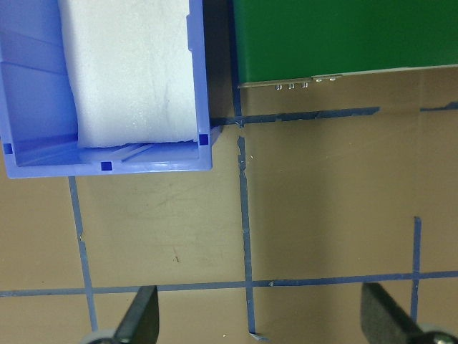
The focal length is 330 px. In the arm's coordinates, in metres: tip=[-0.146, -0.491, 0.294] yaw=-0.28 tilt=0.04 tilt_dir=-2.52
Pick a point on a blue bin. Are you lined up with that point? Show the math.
Blue bin: at (39, 122)
Where the gripper would land: (247, 182)
Offset right in the image ≈ -0.225 m
Offset up in the image ≈ 0.086 m
Image right, in the arm's axes = (cos(yaw), sin(yaw)) = (cos(-0.28), sin(-0.28)) = (0.961, -0.276)
Image up, in the arm's axes = (-sin(yaw), cos(yaw)) = (0.276, 0.961)
Move = offset right × image right + offset up × image up = -0.225 × (0.961, -0.276) + 0.086 × (0.276, 0.961) = (-0.192, 0.145) m
Target = tip + move = (-0.146, -0.491) + (-0.192, 0.145) = (-0.338, -0.346) m
Length of the move = √((-0.192)² + 0.145²) = 0.241 m
Lined up (within 0.02 m)? 0.241 ≥ 0.02, so no
